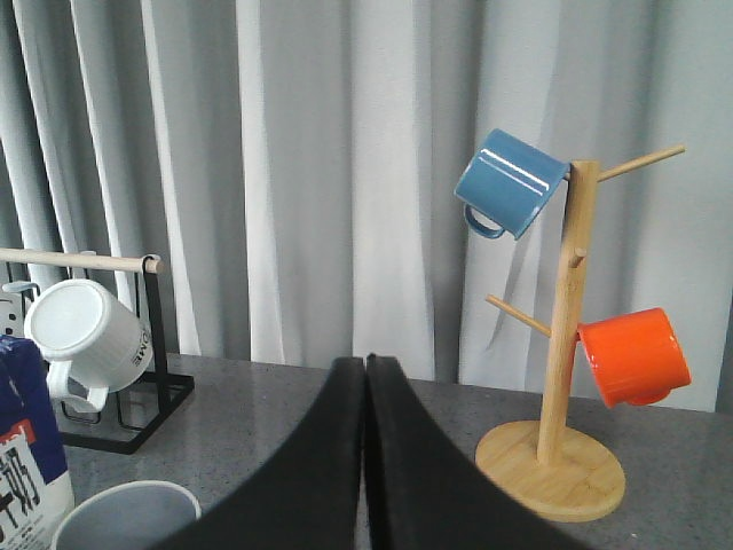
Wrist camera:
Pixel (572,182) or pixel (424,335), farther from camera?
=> pixel (424,335)
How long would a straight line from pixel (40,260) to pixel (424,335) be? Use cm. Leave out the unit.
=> 42.6
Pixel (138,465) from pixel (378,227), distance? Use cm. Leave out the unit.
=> 34.8
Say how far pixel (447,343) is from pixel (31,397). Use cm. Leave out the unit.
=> 47.1
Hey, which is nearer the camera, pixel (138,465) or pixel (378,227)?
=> pixel (138,465)
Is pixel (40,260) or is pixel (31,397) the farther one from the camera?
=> pixel (40,260)
